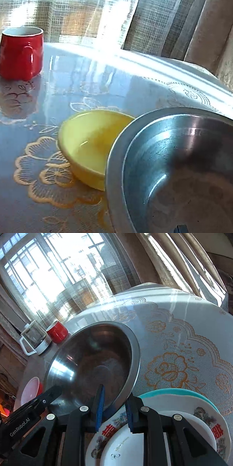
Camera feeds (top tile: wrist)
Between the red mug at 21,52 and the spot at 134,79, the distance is 25.8 centimetres.
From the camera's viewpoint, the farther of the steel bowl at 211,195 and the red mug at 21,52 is the red mug.
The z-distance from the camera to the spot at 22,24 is 81.2 centimetres.
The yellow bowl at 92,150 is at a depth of 27.6 centimetres.
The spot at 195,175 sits 17.9 centimetres from the camera.
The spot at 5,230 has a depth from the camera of 17.2 centimetres.
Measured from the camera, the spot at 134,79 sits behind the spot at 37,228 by 33.8 centimetres.
